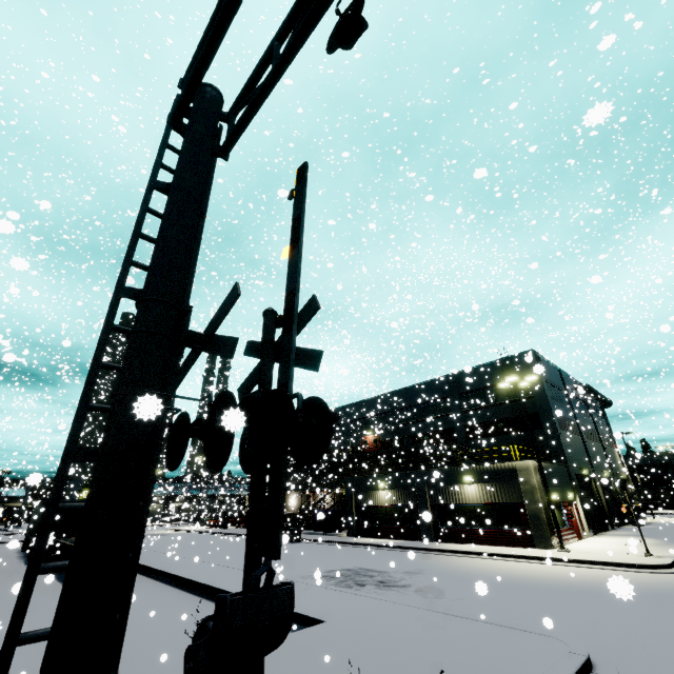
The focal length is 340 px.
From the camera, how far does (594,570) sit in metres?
15.0

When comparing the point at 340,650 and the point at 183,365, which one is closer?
the point at 183,365

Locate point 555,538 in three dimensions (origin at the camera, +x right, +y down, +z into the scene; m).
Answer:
(13.04, 12.03, 20.11)

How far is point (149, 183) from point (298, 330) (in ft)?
10.4

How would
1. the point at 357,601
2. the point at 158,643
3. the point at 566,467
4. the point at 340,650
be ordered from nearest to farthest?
the point at 340,650
the point at 158,643
the point at 357,601
the point at 566,467

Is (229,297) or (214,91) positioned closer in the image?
(229,297)

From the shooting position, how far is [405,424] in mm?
38938

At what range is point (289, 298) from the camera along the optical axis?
14.5 ft

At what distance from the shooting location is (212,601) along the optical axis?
41.7 feet

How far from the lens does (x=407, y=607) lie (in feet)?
31.7

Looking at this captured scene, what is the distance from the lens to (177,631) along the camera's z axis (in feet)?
32.1

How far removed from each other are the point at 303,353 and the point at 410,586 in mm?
13637

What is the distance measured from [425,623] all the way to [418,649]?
5.34 feet

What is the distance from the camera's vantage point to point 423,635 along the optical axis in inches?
299

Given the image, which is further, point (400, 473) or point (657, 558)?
point (400, 473)

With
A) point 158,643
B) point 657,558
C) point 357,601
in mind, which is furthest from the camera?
point 657,558

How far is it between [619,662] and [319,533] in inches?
1342

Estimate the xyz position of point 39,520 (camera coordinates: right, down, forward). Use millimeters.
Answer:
(-21656, 13377, 24531)

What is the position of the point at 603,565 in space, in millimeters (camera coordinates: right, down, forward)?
(12217, 10434, 15422)

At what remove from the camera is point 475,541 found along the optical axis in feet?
74.6

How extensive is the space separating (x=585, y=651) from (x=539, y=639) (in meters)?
0.90

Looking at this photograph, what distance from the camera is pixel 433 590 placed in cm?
1252

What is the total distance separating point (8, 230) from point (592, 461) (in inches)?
1643
